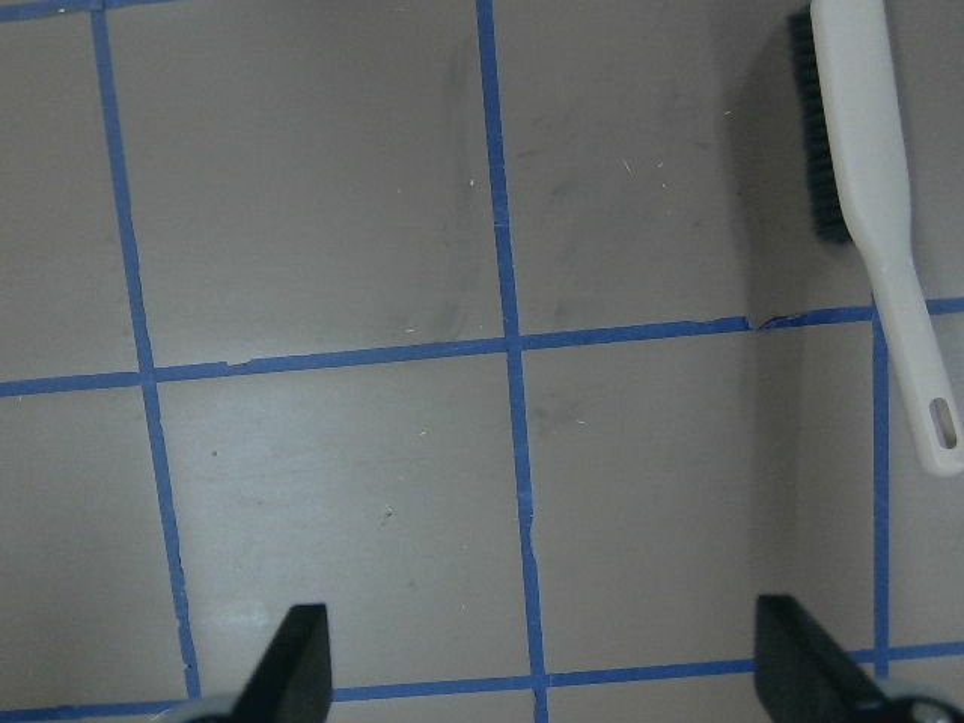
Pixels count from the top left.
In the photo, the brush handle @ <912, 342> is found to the right of the gripper.
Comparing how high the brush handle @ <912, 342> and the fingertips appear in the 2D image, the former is higher.
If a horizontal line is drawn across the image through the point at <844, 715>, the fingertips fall above it.
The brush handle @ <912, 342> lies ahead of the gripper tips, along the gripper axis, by 0.226 meters.
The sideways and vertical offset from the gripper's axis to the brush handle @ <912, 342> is 0.217 meters right and 0.047 meters up.
